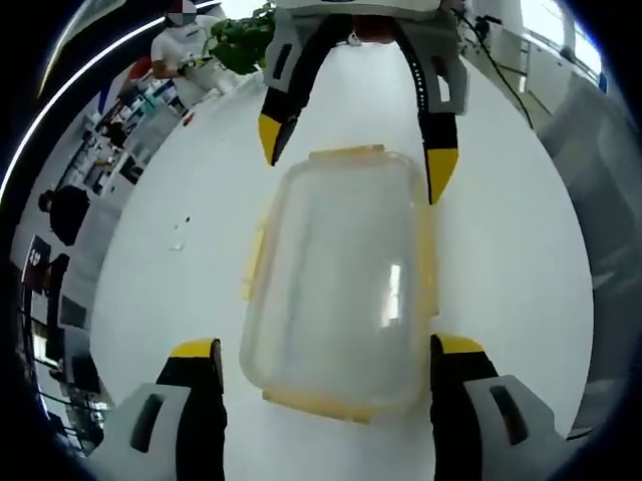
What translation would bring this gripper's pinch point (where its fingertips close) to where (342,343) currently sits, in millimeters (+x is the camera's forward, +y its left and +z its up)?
(38, -16, -34)

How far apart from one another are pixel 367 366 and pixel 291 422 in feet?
0.31

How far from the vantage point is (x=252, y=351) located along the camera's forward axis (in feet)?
0.60

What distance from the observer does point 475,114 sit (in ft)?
0.76

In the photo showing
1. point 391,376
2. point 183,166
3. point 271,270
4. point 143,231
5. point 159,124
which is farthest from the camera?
point 159,124

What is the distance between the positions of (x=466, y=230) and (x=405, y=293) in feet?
0.28

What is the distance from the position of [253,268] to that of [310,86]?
0.609 ft

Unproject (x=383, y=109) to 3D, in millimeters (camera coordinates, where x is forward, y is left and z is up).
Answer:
(285, -92, 210)

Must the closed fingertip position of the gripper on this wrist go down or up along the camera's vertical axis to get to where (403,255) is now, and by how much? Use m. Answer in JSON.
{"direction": "up", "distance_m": 0.038}

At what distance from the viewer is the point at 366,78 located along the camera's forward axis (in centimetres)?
35.3

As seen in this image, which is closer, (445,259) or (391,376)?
(391,376)

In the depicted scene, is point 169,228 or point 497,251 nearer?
point 497,251

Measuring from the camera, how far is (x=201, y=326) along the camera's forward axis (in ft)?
0.69

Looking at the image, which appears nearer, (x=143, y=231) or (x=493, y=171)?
(x=493, y=171)

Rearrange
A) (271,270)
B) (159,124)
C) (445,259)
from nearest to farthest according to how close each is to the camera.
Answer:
(445,259)
(271,270)
(159,124)

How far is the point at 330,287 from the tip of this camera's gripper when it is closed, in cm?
6.5

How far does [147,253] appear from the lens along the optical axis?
0.32m

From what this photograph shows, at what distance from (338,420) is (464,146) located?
13.02 inches

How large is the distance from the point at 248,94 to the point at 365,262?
640 mm

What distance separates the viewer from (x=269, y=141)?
0.485 ft

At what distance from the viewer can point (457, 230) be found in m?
0.18

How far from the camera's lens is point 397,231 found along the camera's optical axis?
0.19 m

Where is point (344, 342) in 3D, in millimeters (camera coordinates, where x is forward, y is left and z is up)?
(162, -15, -83)

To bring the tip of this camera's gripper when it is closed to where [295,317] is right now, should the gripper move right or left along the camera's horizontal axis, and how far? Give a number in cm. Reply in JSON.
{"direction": "left", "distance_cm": 2.5}

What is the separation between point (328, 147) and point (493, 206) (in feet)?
0.72

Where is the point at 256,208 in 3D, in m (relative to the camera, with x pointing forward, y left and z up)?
(0.262, 0.090, 0.042)

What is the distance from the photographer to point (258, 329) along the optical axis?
0.623ft
